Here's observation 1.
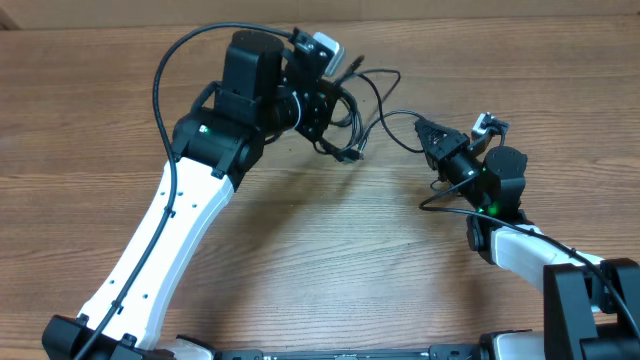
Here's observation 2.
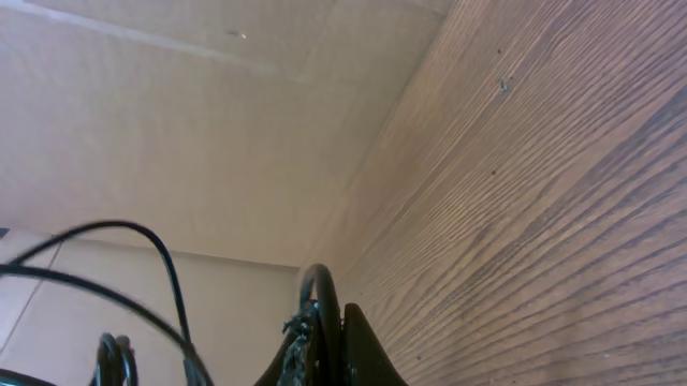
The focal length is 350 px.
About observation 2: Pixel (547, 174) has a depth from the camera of twenty-three centimetres.
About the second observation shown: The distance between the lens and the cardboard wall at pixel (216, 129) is fifty-five centimetres.
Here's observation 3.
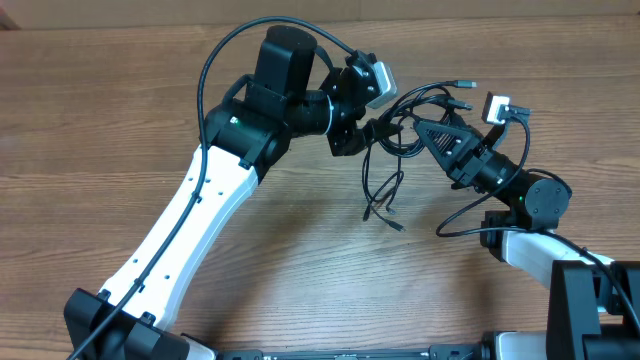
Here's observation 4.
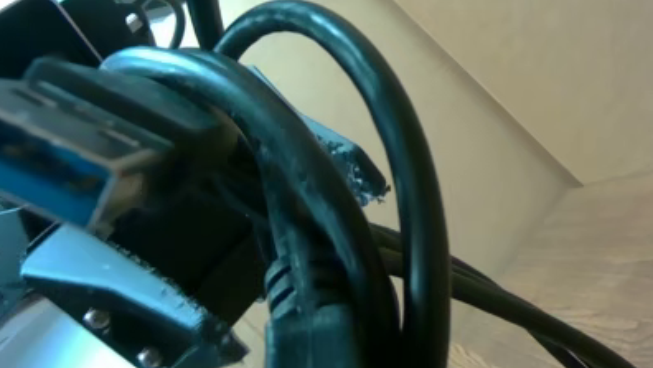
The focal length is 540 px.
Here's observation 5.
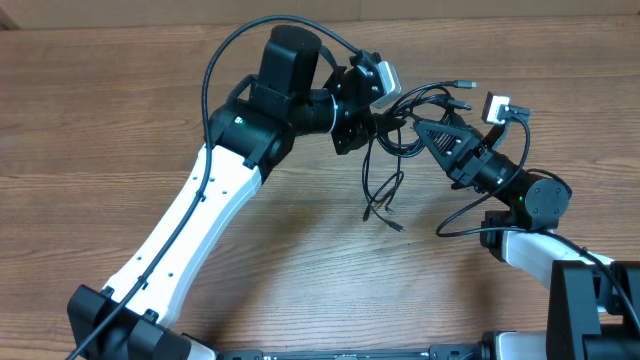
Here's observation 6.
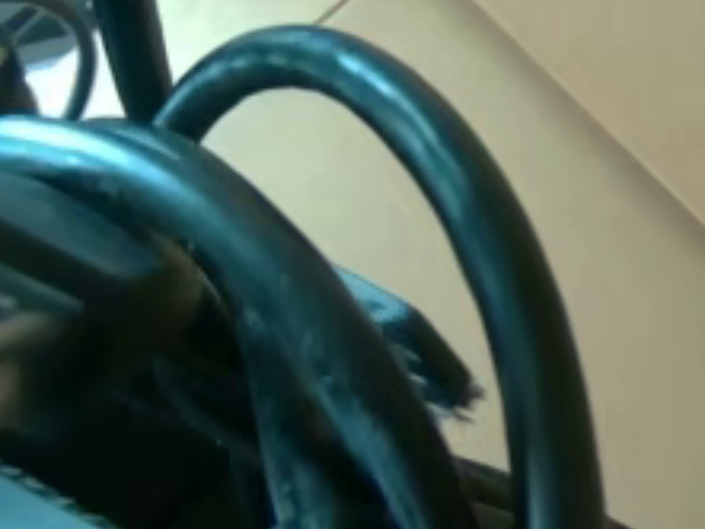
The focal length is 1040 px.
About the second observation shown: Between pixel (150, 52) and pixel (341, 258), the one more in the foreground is pixel (150, 52).
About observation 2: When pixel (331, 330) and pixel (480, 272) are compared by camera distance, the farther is pixel (480, 272).
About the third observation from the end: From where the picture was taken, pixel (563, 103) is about eighty-one centimetres away.
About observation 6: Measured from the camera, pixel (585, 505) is eight centimetres away.
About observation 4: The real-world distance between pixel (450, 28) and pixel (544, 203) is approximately thirty-nine centimetres.
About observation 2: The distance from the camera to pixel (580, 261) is twenty centimetres.
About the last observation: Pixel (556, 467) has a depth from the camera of eight centimetres.
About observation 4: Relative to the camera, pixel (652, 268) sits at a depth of fifty-nine centimetres.
